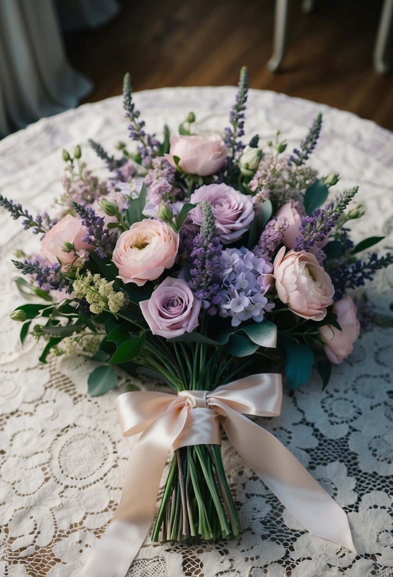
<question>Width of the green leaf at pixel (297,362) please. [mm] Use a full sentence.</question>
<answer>The real-world width of the green leaf at pixel (297,362) is close to 30 mm.</answer>
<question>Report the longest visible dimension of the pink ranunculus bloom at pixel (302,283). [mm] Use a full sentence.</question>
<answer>The object referred to as the pink ranunculus bloom at pixel (302,283) is roughly 80 mm long.</answer>
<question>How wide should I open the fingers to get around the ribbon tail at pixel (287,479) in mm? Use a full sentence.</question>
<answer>The real width of the ribbon tail at pixel (287,479) is roughly 39 mm.</answer>
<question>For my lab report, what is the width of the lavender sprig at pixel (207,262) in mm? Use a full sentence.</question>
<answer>For the lavender sprig at pixel (207,262), the width is 28 mm.</answer>
